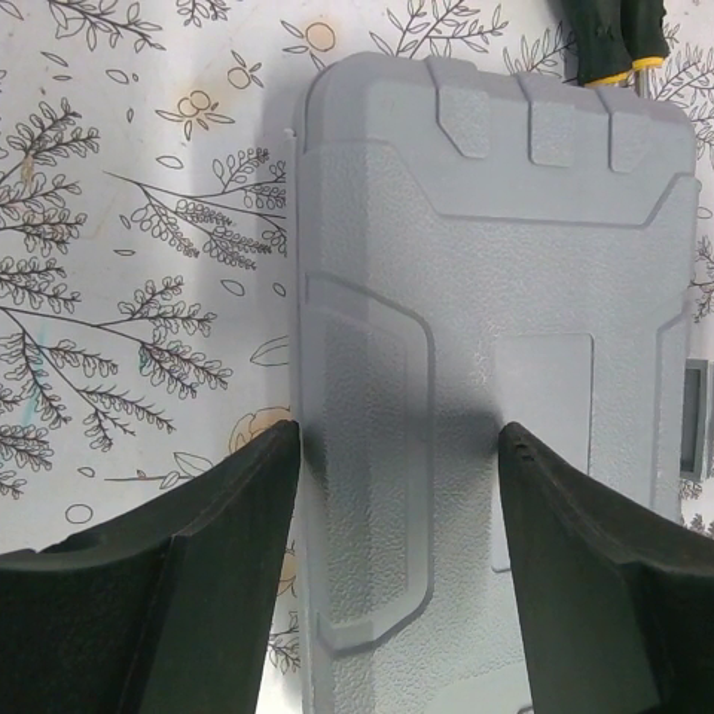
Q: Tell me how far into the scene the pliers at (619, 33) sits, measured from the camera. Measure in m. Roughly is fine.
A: 0.19 metres
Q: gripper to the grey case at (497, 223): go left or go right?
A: Right
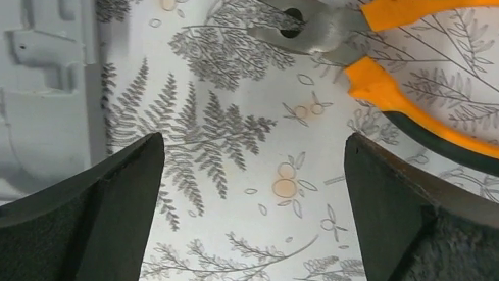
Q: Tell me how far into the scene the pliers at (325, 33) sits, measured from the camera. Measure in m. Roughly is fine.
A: 0.19 metres
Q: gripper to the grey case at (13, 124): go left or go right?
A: Left
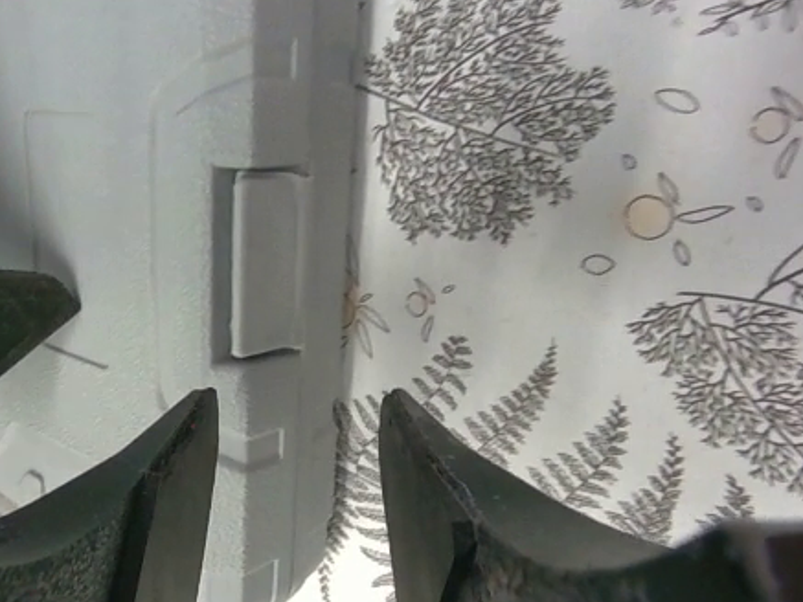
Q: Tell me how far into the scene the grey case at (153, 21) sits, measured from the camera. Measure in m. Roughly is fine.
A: 0.15 metres
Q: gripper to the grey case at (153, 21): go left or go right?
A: Left
